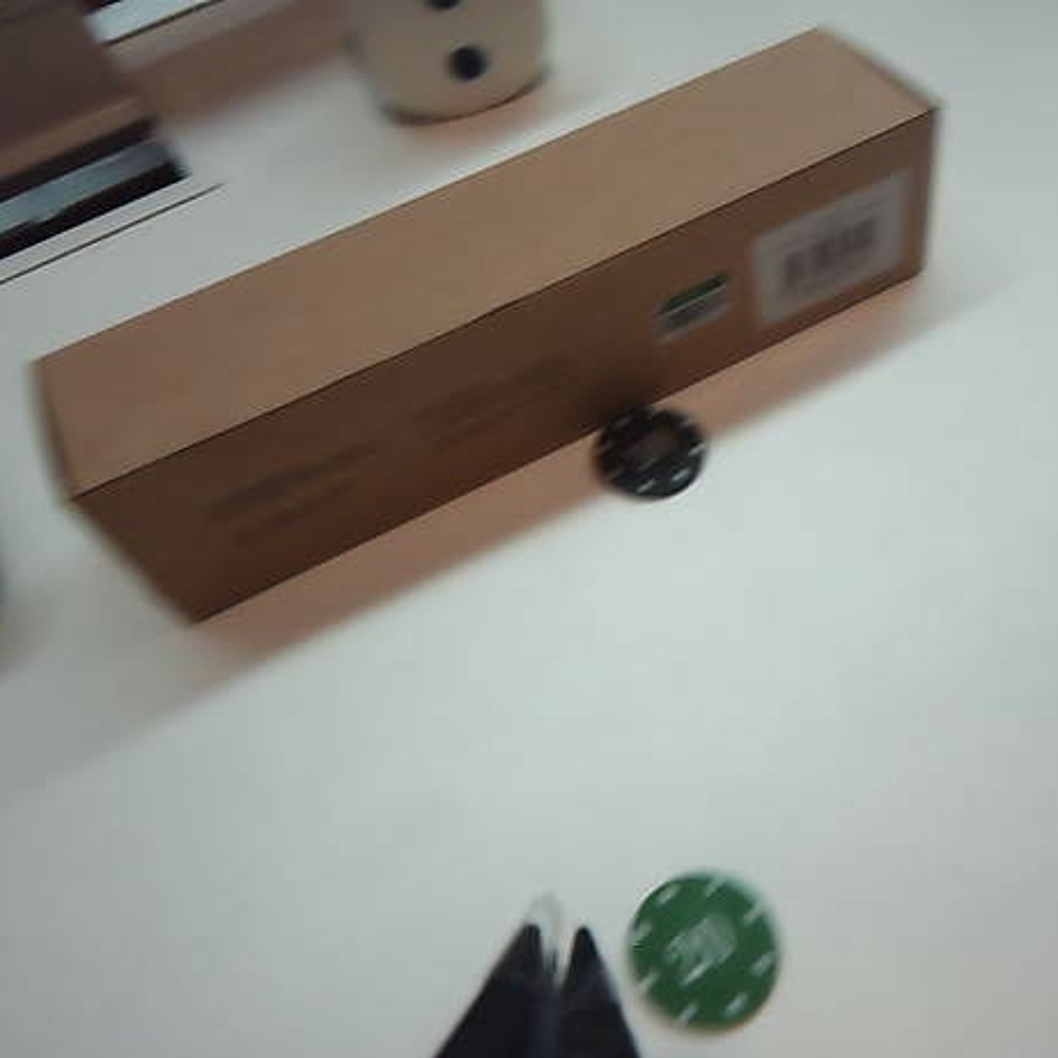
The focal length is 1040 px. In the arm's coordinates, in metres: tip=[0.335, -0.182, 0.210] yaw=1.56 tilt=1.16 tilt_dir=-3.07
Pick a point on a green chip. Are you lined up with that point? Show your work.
Green chip: at (703, 939)
Spot straight below the gripper: below the picture
Error right in the picture ≈ -0.008 m
Error up in the picture ≈ 0.055 m
Picture right, in the arm's axes = (cos(yaw), sin(yaw)) = (cos(1.56), sin(1.56)) = (0.011, 1.000)
Picture up, in the arm's axes = (-sin(yaw), cos(yaw)) = (-1.000, 0.011)
Move = error right × picture right + error up × picture up = -0.008 × (0.011, 1.000) + 0.055 × (-1.000, 0.011) = (-0.055, -0.007) m
Goal = tip + move = (0.335, -0.182) + (-0.055, -0.007) = (0.280, -0.189) m
Length of the move = √((-0.055)² + (-0.007)²) = 0.055 m
Lined up (within 0.02 m)? 0.055 ≥ 0.02, so no
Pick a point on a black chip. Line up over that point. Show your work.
Black chip: at (650, 448)
Spot straight below the gripper: below the picture
Error right in the picture ≈ -0.022 m
Error up in the picture ≈ 0.217 m
Picture right, in the arm's axes = (cos(yaw), sin(yaw)) = (cos(1.56), sin(1.56)) = (0.011, 1.000)
Picture up, in the arm's axes = (-sin(yaw), cos(yaw)) = (-1.000, 0.011)
Move = error right × picture right + error up × picture up = -0.022 × (0.011, 1.000) + 0.217 × (-1.000, 0.011) = (-0.217, -0.020) m
Goal = tip + move = (0.335, -0.182) + (-0.217, -0.020) = (0.118, -0.202) m
Length of the move = √((-0.217)² + (-0.020)²) = 0.218 m
Lined up before the move (within 0.02 m)? 0.218 ≥ 0.02, so no
